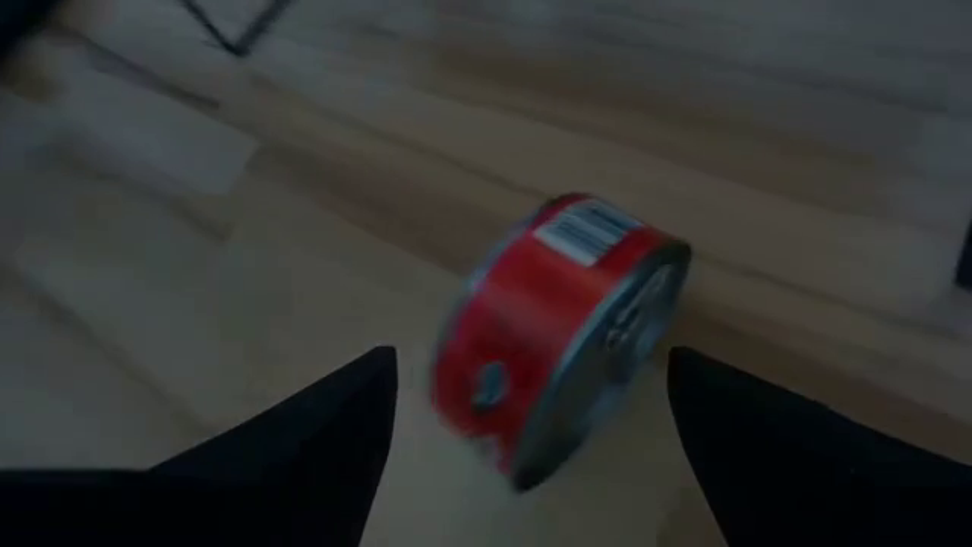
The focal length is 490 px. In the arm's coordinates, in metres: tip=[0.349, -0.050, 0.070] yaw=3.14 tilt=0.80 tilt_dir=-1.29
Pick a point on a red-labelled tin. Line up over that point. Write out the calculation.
Red-labelled tin: at (561, 338)
Spot straight below the gripper: (542, 364)
Gap right in the picture: about 0.005 m
Gap up in the picture: about 0.005 m
Picture right, in the arm's axes = (cos(yaw), sin(yaw)) = (cos(3.14), sin(3.14)) = (-1.000, 0.002)
Picture up, in the arm's axes = (-sin(yaw), cos(yaw)) = (-0.002, -1.000)
Move = gap right * picture right + gap up * picture up = 0.005 * (-1.000, 0.002) + 0.005 * (-0.002, -1.000) = (-0.005, -0.005) m
Target = tip + move = (0.349, -0.050) + (-0.005, -0.005) = (0.344, -0.055) m
Distance to move = sqrt((-0.005)^2 + (-0.005)^2) = 0.007 m
Lined up to begin with (within 0.02 m)? 0.007 < 0.02, so yes
